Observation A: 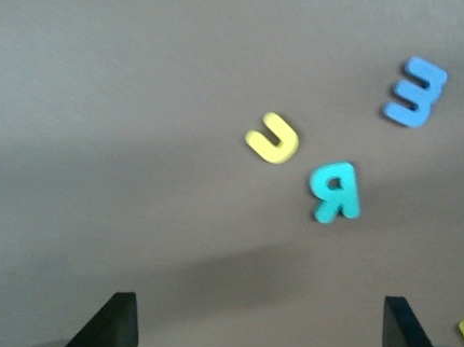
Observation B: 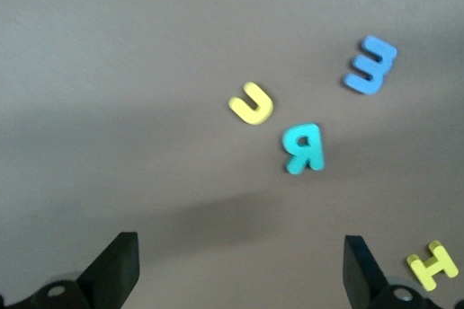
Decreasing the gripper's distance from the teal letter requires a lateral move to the right.
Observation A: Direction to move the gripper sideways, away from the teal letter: left.
